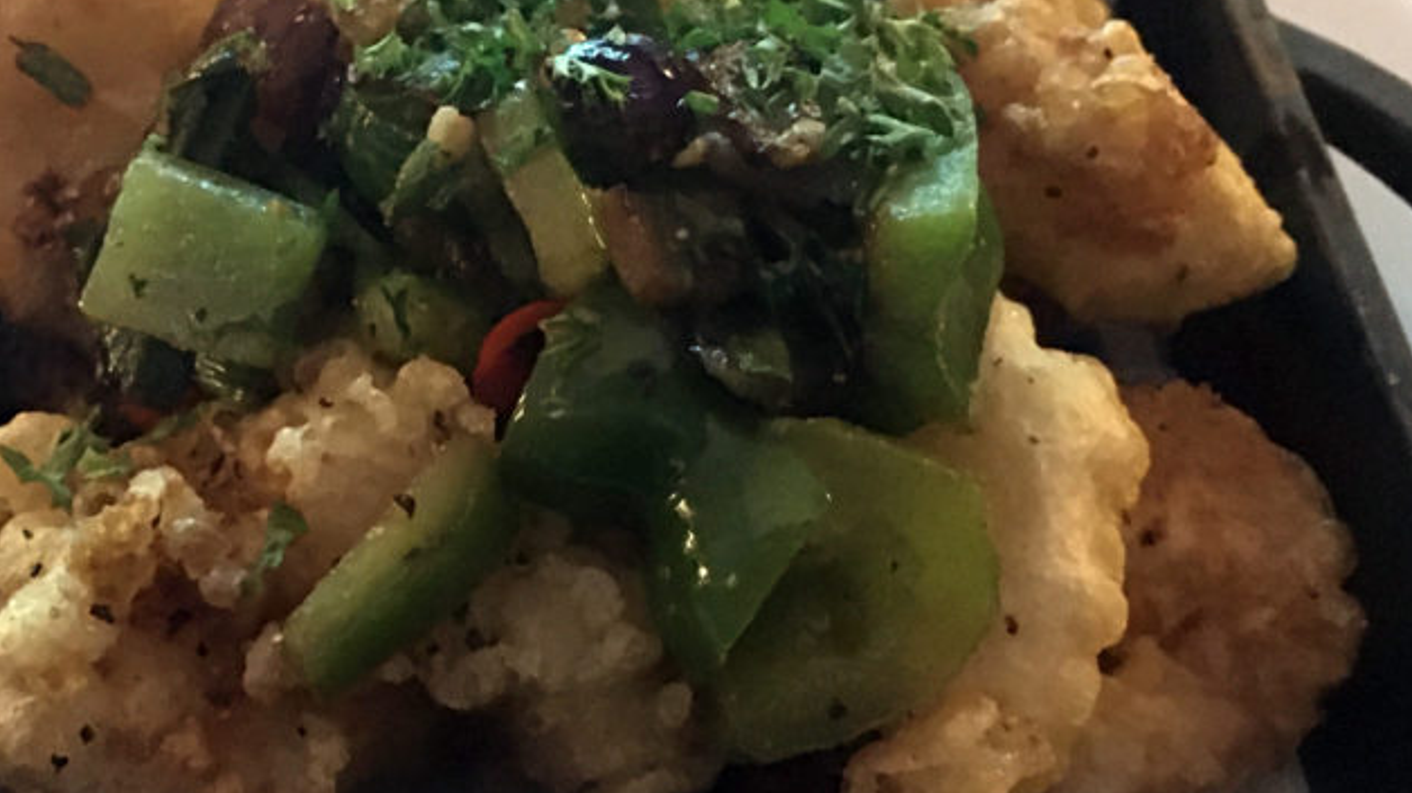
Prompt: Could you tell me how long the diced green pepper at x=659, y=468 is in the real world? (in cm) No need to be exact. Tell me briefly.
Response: 3 cm, roughly.

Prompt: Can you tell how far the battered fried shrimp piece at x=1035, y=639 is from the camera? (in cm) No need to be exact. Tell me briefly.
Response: Around 24 cm.

